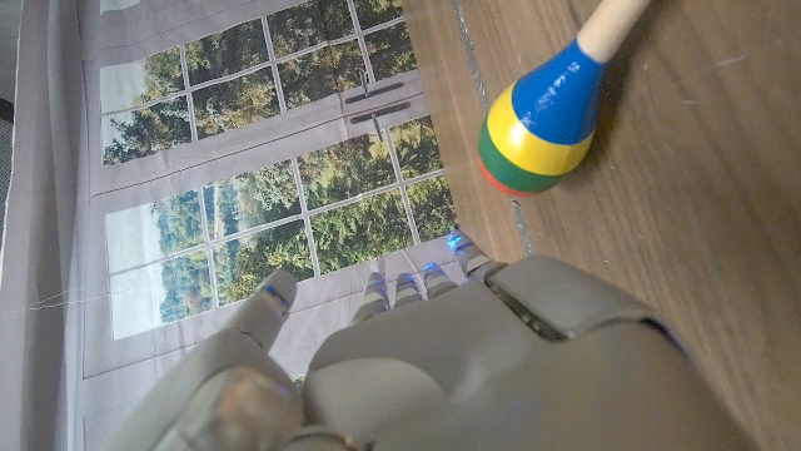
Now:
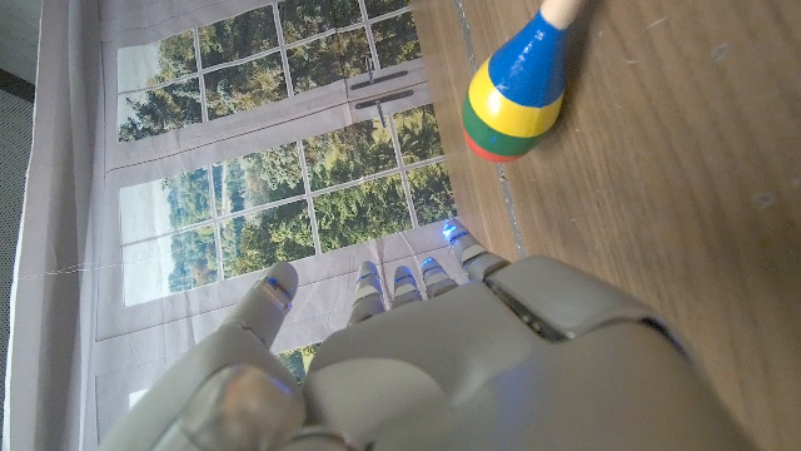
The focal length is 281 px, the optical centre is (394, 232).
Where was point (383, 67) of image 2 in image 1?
[378, 79]
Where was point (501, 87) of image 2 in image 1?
[526, 121]
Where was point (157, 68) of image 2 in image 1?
[142, 86]
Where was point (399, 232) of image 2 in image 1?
[401, 250]
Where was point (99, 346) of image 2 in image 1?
[86, 384]
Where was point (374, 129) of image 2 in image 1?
[371, 144]
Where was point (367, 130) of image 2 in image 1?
[364, 145]
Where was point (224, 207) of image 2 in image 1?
[217, 230]
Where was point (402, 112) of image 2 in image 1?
[399, 125]
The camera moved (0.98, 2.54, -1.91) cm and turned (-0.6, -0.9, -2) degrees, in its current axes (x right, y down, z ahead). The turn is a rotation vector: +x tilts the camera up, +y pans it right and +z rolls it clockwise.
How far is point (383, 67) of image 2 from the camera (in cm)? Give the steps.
Same point in image 1: (378, 79)
Lens distortion: small, but non-square pixels can throw off triangulation
Estimated depth ≈ 59.0 cm
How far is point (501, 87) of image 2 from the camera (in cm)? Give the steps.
Same point in image 1: (526, 121)
Lens distortion: small, but non-square pixels can throw off triangulation
Estimated depth ≈ 15.0 cm
